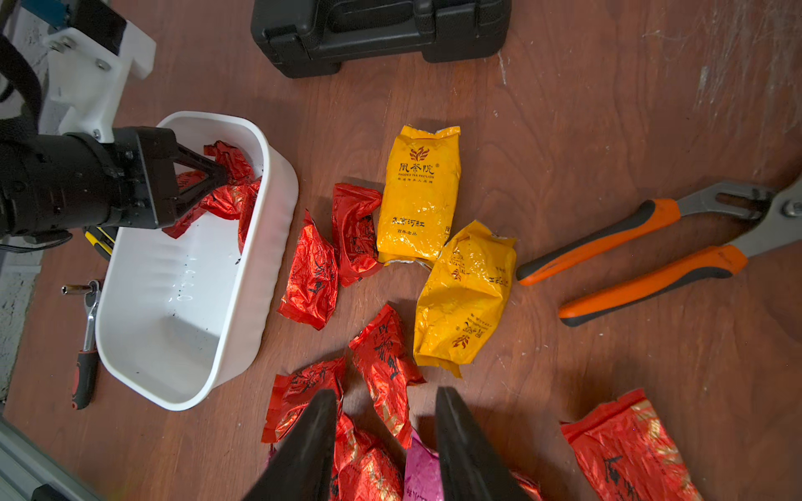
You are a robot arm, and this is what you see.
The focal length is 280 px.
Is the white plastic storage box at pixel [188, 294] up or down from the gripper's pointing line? Down.
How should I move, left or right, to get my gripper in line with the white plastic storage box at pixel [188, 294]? Left.
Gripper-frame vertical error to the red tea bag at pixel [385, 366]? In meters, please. 0.074 m down.
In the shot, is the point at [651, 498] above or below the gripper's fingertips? Below.
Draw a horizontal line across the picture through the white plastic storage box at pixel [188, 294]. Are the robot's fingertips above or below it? Below.
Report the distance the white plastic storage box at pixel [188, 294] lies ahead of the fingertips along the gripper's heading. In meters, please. Around 0.205 m.
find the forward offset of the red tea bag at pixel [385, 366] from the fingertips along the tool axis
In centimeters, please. Around 8.3 cm.
